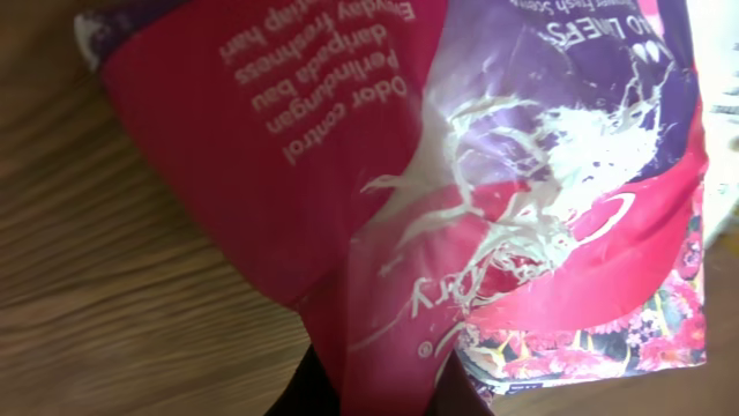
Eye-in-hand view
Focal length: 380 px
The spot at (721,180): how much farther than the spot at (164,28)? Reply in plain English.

Roughly 106 millimetres.

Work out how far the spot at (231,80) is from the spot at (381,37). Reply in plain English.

I get 26 millimetres.

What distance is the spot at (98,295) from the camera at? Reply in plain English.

Roughly 162 millimetres.

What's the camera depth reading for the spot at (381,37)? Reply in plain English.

62 millimetres from the camera.

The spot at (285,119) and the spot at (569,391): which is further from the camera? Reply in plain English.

My answer is the spot at (569,391).

